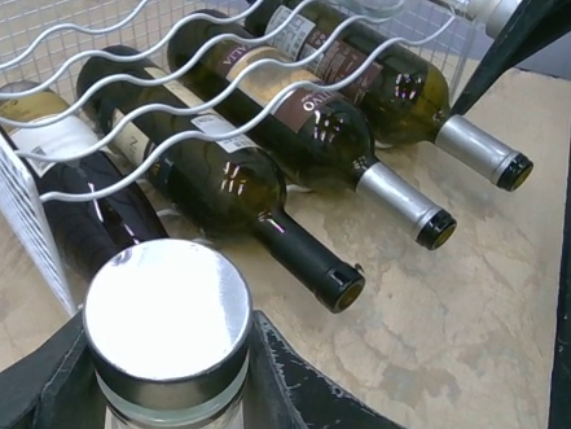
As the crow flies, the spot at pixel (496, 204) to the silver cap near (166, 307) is 42.3cm.
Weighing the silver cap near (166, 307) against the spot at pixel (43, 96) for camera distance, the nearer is the silver cap near (166, 307).
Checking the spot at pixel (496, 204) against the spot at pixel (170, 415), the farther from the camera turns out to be the spot at pixel (496, 204).
